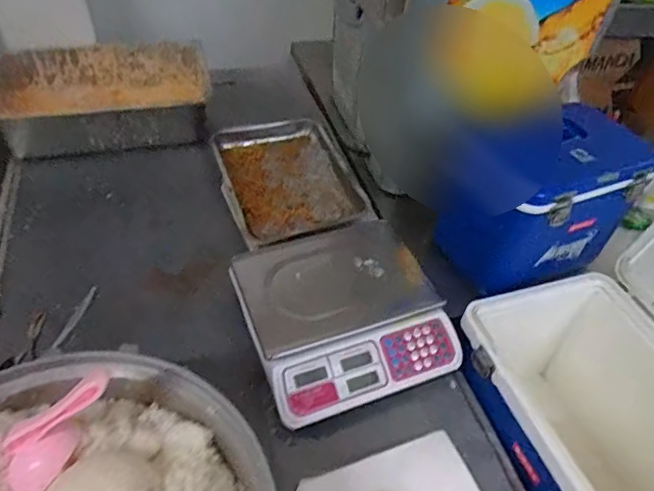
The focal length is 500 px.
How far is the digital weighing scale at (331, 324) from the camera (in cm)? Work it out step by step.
Endpoints: (261, 362), (442, 298)
Real size ≈ 33.9 cm
Size in the image = √((442 − 261)² + (362 − 298)²) = 192 px
Depth = focal length × real size ÷ size in the image = 500 × 33.9 ÷ 192 = 88.3 cm
